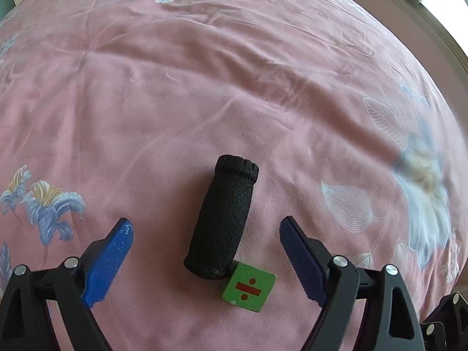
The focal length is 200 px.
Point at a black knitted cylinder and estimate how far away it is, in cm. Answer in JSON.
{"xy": [221, 221], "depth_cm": 12.6}
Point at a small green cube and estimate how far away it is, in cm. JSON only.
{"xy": [249, 287], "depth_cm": 11.3}
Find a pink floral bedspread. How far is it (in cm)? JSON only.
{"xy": [101, 104], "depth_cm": 18.8}
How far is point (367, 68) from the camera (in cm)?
23.2
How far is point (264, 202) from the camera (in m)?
0.158
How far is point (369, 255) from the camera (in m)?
0.131
